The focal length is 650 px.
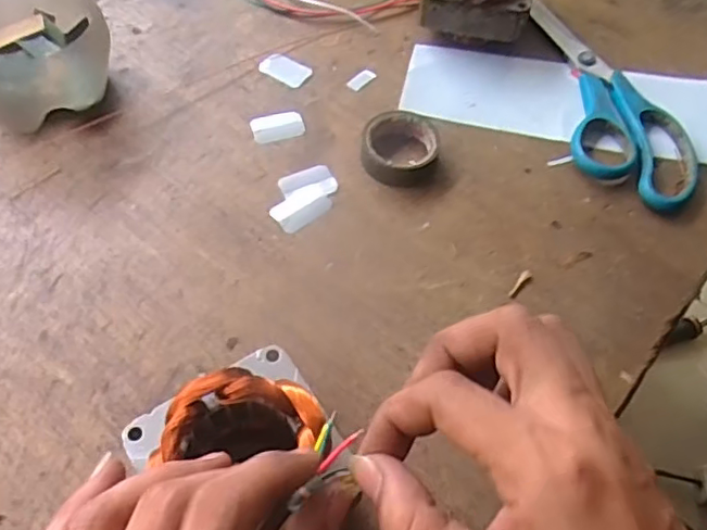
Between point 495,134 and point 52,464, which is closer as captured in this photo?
point 52,464

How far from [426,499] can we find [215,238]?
206 mm

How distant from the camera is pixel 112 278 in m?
0.353

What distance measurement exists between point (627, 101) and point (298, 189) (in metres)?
0.230

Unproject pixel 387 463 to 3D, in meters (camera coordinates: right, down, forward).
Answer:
(0.012, 0.070, 0.230)

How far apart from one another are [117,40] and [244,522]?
0.374 m

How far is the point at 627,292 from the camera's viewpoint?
360 mm

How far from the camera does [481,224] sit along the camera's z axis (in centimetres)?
38.3

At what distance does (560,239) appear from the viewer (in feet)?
1.245

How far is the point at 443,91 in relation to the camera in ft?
1.457

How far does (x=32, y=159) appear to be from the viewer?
0.394 m

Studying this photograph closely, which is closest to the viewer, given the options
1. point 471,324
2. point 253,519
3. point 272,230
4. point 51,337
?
point 253,519

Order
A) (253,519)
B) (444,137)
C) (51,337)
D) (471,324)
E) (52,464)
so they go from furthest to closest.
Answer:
(444,137) > (51,337) > (52,464) > (471,324) > (253,519)

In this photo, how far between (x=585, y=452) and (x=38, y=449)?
0.241m

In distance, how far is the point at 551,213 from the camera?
1.281ft

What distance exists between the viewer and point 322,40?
0.472 m

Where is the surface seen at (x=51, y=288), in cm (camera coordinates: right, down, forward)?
(-16.0, 1.2, 34.9)

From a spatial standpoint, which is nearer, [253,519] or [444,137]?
[253,519]

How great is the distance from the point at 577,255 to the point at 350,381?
153 millimetres

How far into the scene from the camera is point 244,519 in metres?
0.192

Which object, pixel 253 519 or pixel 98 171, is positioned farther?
pixel 98 171

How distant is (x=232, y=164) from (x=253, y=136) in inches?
0.96

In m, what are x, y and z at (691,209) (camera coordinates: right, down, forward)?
(0.209, -0.035, 0.397)
